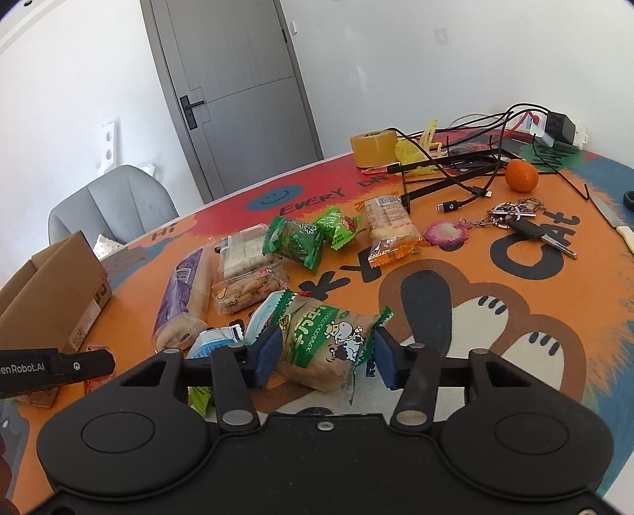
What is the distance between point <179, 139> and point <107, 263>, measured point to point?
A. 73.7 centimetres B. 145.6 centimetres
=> B.
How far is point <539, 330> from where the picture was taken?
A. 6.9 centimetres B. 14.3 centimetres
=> B.
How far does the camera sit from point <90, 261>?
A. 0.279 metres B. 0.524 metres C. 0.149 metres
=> A.
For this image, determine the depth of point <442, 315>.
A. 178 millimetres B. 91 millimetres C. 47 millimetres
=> A.
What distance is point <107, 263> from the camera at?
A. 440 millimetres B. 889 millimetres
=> A.
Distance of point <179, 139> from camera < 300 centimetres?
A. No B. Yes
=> B.
